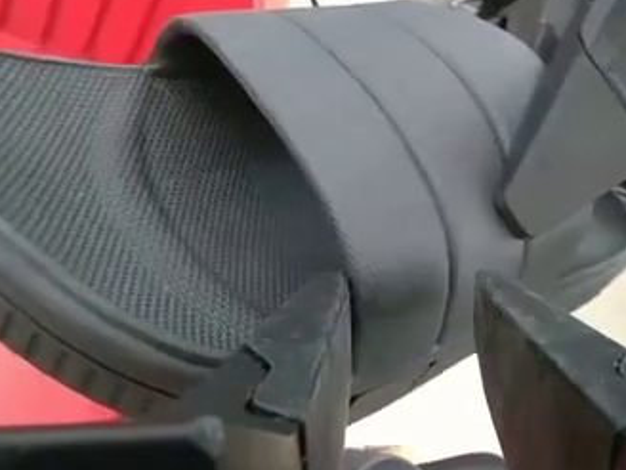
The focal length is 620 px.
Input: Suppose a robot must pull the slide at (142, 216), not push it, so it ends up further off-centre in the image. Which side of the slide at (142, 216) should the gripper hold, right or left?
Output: left
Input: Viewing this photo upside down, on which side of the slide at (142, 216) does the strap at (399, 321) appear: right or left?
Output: left
